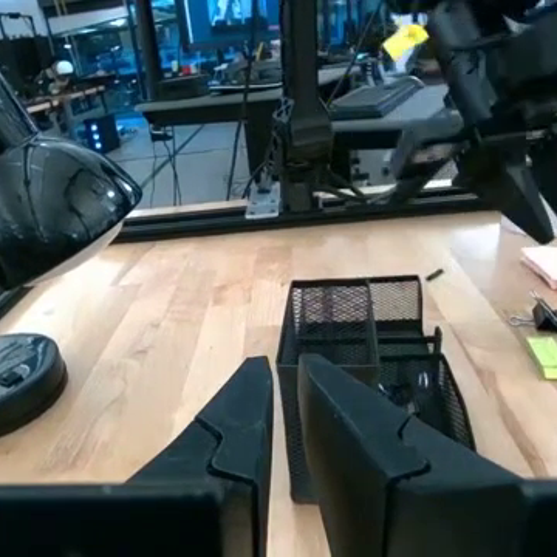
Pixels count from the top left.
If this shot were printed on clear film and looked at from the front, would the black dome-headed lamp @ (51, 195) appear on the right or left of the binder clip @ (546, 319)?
left
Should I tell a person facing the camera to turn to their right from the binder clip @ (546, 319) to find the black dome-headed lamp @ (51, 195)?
yes
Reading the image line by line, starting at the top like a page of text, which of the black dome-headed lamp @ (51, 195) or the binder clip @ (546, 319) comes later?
the binder clip
